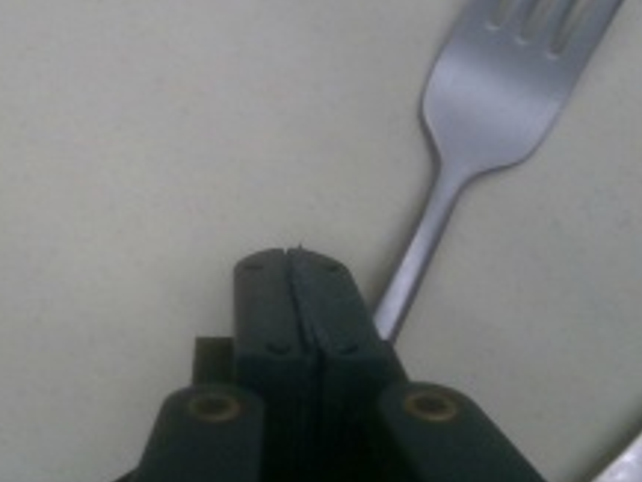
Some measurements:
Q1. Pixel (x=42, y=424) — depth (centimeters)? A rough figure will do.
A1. 11

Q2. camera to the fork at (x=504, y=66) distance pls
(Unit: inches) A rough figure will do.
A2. 5

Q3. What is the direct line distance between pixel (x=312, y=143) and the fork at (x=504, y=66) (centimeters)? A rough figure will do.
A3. 4

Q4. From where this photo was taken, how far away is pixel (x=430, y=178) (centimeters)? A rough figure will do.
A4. 12

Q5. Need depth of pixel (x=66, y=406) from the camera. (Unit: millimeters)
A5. 109

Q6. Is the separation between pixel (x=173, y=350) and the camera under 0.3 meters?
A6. Yep

